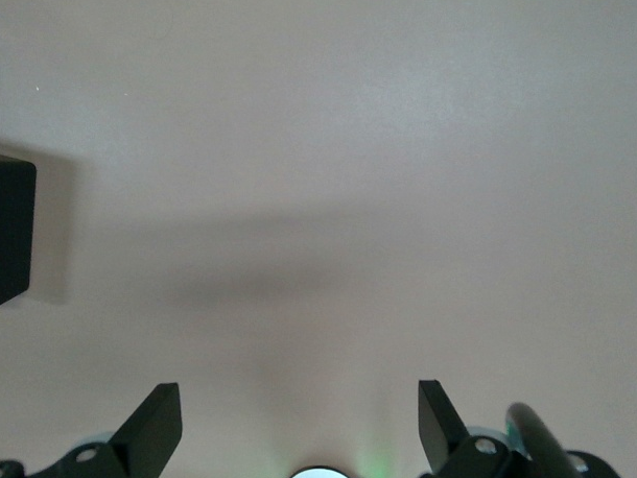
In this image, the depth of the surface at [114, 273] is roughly 27.3 inches.
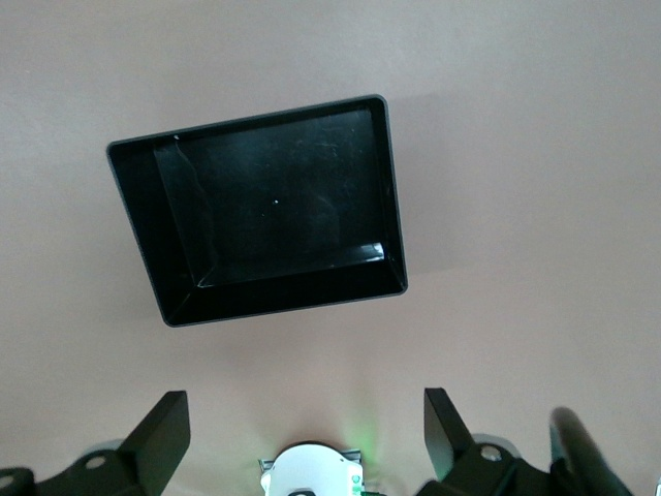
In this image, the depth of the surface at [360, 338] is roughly 25.7 inches.
